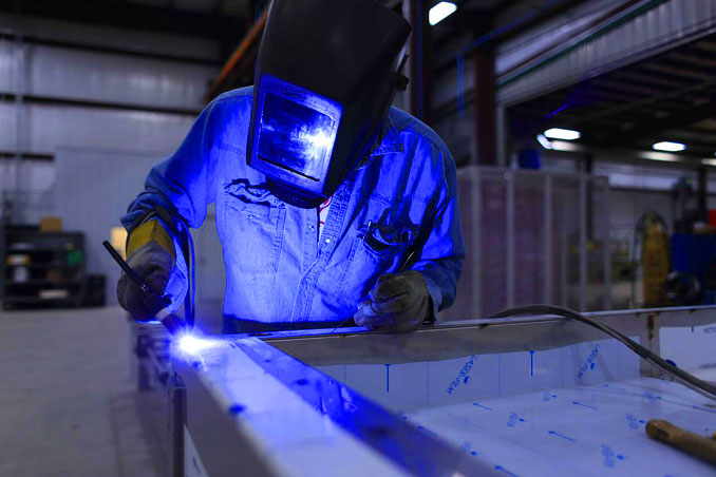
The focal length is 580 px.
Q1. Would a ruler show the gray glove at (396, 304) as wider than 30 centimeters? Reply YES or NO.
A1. NO.

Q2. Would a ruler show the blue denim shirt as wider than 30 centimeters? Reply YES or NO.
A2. YES.

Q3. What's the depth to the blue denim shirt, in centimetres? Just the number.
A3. 125.3

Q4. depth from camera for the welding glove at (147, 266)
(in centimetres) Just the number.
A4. 104.3

